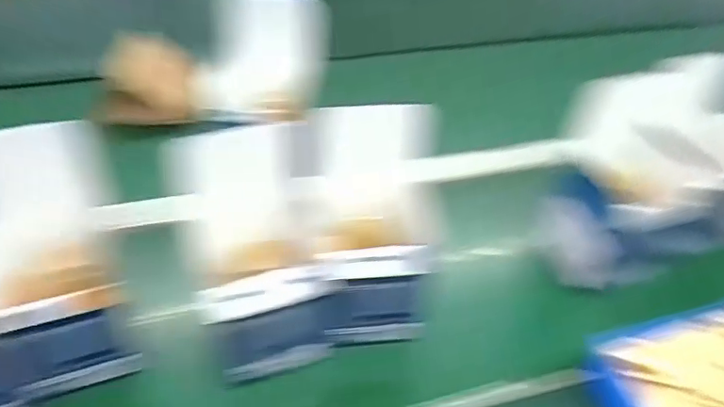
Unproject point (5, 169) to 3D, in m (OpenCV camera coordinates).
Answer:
(-0.245, -0.024, 0.375)

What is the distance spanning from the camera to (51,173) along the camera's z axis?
1.286 feet

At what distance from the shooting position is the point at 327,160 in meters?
0.43

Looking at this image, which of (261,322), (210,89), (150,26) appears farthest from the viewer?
(150,26)

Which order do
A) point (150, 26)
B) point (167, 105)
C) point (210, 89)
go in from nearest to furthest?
point (210, 89)
point (167, 105)
point (150, 26)

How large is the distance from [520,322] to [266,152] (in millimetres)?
345

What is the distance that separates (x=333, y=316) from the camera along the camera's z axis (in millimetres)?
430

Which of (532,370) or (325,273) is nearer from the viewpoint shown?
(325,273)

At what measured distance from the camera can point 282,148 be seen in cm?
41.4

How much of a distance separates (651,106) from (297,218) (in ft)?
1.17

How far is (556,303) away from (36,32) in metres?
1.35

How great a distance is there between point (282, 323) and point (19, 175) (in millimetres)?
212

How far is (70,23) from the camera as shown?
1406 mm

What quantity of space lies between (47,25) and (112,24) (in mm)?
177

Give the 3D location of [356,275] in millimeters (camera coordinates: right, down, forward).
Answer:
(-4, 55, 413)

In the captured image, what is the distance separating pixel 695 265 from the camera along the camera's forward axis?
0.64 metres

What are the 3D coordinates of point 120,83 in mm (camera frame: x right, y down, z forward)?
(-281, -140, 635)

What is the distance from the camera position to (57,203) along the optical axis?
394 millimetres

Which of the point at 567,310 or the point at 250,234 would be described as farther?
the point at 567,310

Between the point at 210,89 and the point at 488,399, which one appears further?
the point at 210,89

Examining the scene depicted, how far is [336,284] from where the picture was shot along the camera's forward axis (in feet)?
1.35

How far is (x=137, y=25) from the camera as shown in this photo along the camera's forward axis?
1530mm

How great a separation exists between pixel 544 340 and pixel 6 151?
1.749ft
